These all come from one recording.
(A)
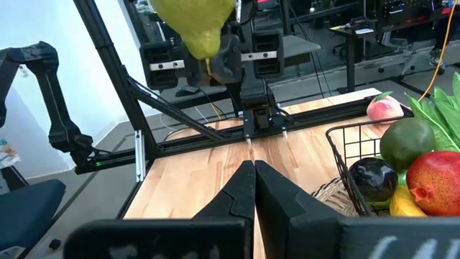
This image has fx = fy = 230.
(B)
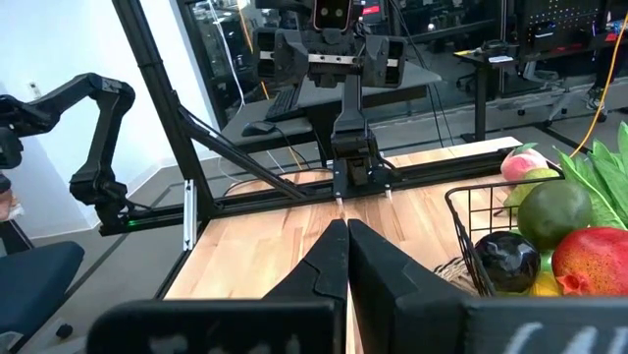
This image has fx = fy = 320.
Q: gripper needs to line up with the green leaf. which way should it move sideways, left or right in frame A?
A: right
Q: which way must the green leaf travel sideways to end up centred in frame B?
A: left
